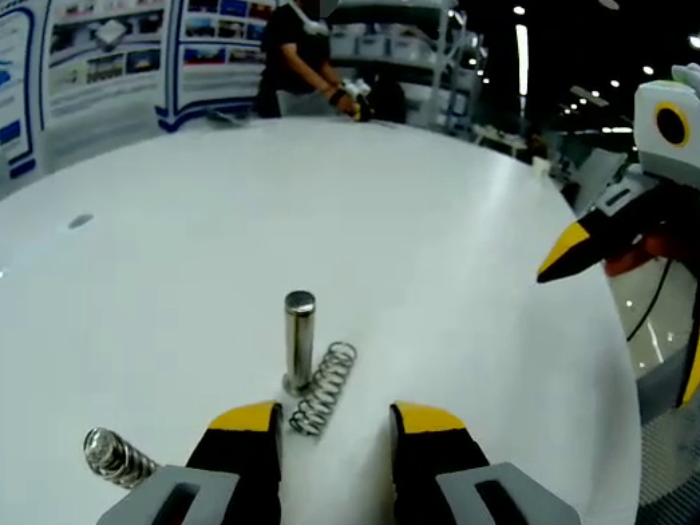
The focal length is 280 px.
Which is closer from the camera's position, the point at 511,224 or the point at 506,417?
the point at 506,417

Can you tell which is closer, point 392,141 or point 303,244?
point 303,244

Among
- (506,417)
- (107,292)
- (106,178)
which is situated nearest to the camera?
(506,417)

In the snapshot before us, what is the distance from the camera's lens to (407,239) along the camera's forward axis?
279 mm

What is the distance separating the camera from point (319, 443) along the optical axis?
0.107 metres

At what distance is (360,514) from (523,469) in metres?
0.087

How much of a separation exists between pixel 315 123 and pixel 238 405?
42.64 inches

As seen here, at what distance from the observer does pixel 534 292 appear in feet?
0.760

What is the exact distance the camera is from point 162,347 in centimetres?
13.2

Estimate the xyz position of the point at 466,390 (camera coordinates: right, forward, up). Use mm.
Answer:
(67, 139, -71)

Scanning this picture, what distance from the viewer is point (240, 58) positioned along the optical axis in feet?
5.769

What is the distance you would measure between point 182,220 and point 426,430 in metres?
0.283

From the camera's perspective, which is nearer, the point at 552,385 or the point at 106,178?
the point at 552,385

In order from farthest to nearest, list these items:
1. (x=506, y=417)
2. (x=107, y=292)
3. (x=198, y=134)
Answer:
(x=198, y=134) > (x=107, y=292) > (x=506, y=417)

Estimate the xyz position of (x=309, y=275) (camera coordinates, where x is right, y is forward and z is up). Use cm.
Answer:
(-3.0, 20.9, -0.9)

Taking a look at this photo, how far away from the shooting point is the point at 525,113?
166.07 inches

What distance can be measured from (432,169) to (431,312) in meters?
0.466

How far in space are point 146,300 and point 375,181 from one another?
35.7 centimetres

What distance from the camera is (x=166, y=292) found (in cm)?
16.9

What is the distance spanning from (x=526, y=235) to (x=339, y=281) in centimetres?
30.5

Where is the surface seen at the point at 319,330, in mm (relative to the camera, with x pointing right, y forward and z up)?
(-18, 165, -40)

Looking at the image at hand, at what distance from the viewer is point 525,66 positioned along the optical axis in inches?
147.80

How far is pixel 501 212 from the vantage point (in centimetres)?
41.1
